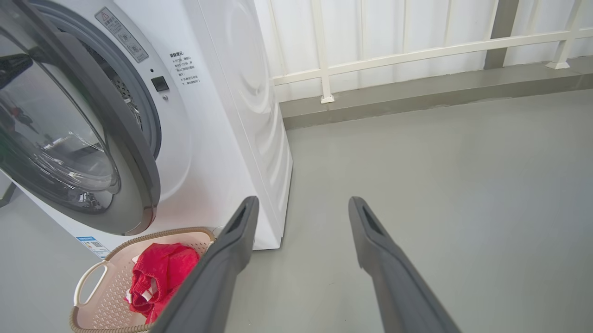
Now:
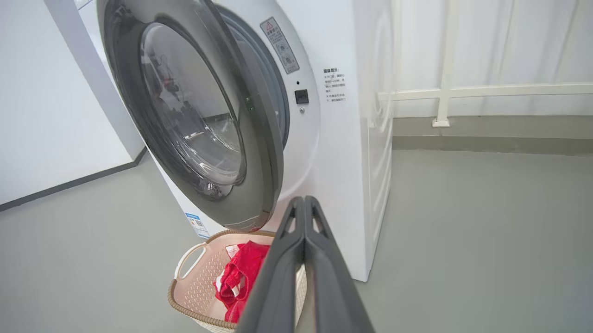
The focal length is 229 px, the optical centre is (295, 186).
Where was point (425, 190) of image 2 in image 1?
[322, 159]
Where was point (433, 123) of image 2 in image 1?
[321, 100]
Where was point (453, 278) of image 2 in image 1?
[348, 224]
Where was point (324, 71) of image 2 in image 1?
[171, 56]
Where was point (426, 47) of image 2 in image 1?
[301, 31]
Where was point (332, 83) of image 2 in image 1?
[182, 67]
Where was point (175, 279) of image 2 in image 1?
[75, 306]
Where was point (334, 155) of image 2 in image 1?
[209, 136]
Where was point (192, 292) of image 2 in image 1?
[103, 315]
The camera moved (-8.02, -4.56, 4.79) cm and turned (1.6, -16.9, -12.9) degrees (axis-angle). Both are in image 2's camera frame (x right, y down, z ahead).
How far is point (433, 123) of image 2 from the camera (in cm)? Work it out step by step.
In image 1: (321, 100)
Lens distortion: small
With the camera's turn undone = (321, 100) rotated by (-1.6, 16.9, 12.9) degrees = (413, 116)
Disparity in x = 413 - 433 = -20 px
Pixels from centre = 413 - 295 = 118 px
Depth = (focal length * move right - pixels from centre * move ahead) / disparity = (229 * (-8.02) - 118 * 4.79) / (-20) = (-1836.58 - 565.22) / (-20) = -2401.8 / (-20) = 120.1 cm
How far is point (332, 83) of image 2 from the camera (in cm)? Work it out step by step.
In image 1: (182, 67)
Lens distortion: small
With the camera's turn undone = (182, 67) rotated by (-1.6, 16.9, 12.9) degrees = (283, 71)
Disparity in x = 283 - 332 = -49 px
Pixels from centre = 283 - 295 = -12 px
Depth = (focal length * move right - pixels from centre * move ahead) / disparity = (229 * (-8.02) - (-12) * 4.79) / (-49) = (-1836.58 - (-57.48)) / (-49) = -1779.1 / (-49) = 36.3 cm
